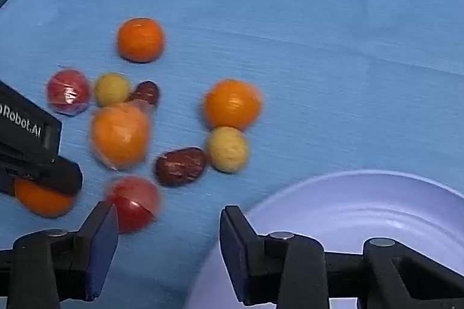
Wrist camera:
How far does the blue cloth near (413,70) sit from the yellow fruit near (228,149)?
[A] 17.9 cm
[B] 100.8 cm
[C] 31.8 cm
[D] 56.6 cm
A
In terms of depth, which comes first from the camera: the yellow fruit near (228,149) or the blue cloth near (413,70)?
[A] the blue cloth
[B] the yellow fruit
B
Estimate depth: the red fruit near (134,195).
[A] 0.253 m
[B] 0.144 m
A
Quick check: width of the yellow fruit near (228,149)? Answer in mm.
26 mm.
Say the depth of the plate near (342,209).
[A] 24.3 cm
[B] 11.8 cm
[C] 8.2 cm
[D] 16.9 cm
A
